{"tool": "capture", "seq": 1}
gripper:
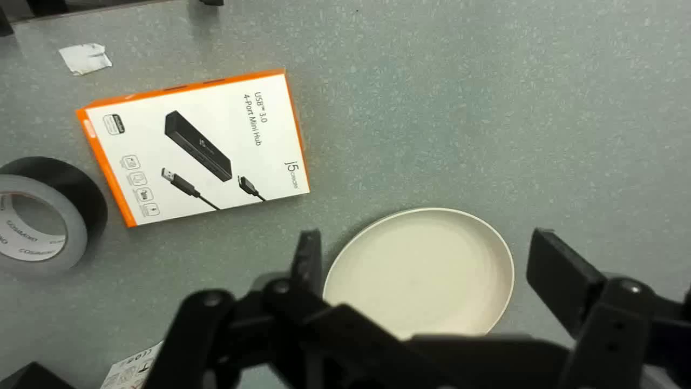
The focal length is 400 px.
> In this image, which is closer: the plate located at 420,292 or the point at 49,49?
point at 49,49
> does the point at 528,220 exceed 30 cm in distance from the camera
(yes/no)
Yes
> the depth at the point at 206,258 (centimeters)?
49.2
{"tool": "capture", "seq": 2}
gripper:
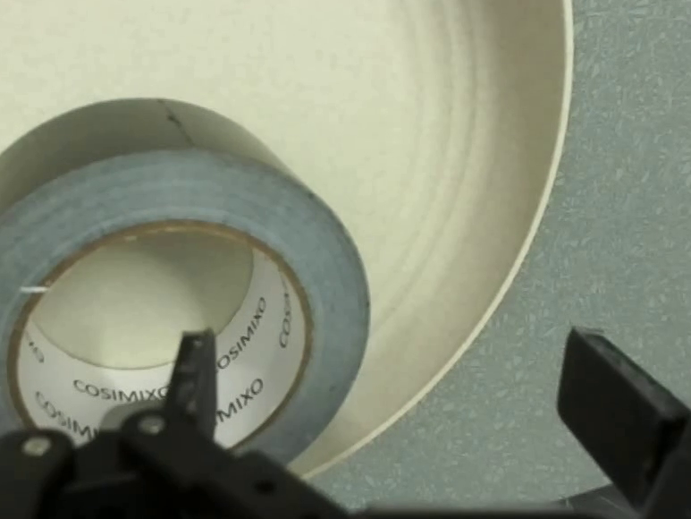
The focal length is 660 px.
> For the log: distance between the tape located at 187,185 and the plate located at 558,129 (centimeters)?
12.3
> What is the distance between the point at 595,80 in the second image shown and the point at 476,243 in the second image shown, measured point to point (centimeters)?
8.0
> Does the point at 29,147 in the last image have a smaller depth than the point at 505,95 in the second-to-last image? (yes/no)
Yes
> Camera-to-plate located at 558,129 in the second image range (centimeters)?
21.0
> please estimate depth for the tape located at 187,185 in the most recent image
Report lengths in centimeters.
14.0
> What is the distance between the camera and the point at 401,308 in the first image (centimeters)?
55.3
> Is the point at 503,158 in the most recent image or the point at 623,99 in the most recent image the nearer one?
point at 503,158 in the most recent image
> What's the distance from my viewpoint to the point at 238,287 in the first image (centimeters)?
51.5
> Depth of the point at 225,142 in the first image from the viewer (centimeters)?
39.0
